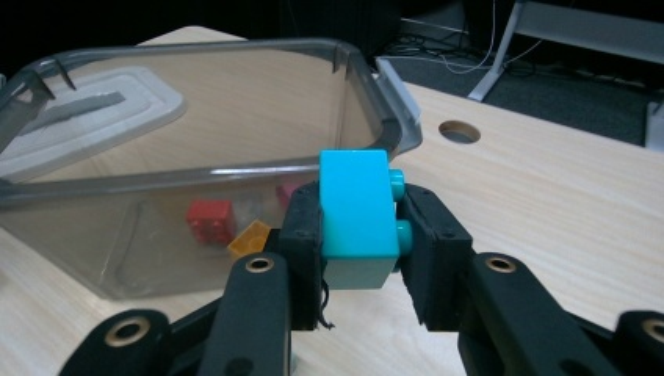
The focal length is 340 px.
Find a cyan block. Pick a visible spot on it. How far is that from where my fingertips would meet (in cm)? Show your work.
Where the fingertips would meet: at (358, 213), depth ≈ 11.2 cm
Cyan block: at (357, 218), depth ≈ 9.0 cm
Ahead = object depth - fingertip depth = 9.0 - 11.2 = -2.2 cm
Right of the fingertips ≈ -0.2 cm
Down from the fingertips ≈ 0.0 cm
Total distance = √(ahead² + right² + down²) = √((-2.2)² + (-0.2)² + 0.0²) = 2.2 cm
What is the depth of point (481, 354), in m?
0.065
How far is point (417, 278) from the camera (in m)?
0.083
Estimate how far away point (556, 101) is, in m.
1.740
